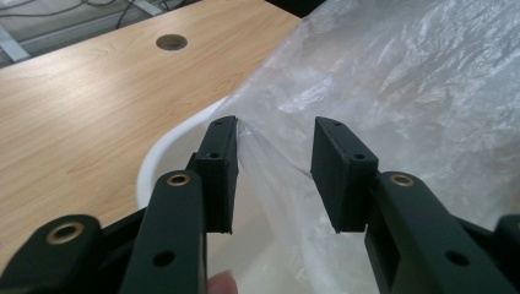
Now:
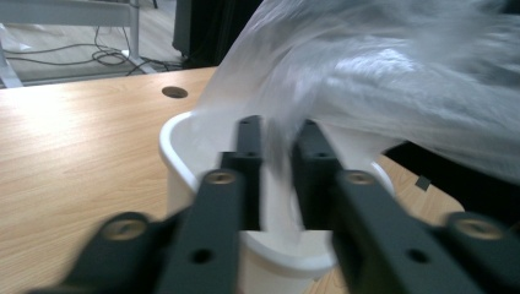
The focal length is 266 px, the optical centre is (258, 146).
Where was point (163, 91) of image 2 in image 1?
[158, 43]
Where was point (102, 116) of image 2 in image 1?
[94, 92]
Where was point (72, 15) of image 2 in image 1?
out of view
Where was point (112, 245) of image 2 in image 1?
on the gripper
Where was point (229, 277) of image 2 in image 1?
on the gripper
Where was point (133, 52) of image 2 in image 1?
out of view
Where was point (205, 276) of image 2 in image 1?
on the gripper
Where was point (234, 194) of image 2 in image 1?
on the gripper
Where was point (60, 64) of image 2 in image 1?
[50, 14]
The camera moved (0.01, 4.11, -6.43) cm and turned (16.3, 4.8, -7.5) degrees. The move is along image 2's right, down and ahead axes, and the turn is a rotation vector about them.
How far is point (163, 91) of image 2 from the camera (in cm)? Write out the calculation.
Same point in image 1: (158, 43)
Lens distortion: small
Corrected for the turn = (158, 43) rotated by (-16.3, -4.8, 7.5) degrees = (149, 108)
Shift in y = 108 - 91 = 17 px
Pixels from centre = 108 - 146 = -38 px
Depth = (focal length · move down - pixels from centre · move ahead) / shift = (266 · 4.11 - (-38) · (-6.43)) / 17 = (1093.26 - 244.34) / 17 = 848.92 / 17 = 49.9 cm
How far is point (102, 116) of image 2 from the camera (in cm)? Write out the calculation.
Same point in image 1: (94, 92)
Lens distortion: small
Corrected for the turn = (94, 92) rotated by (-16.3, -4.8, 7.5) degrees = (71, 144)
Shift in x = 71 - 102 = -31 px
Pixels from centre = 71 - 258 = -187 px
Depth = (focal length · move right - pixels from centre · move ahead) / shift = (266 · 0.01 - (-187) · (-6.43)) / (-31) = (2.66 - 1202.41) / (-31) = -1199.75 / (-31) = 38.7 cm
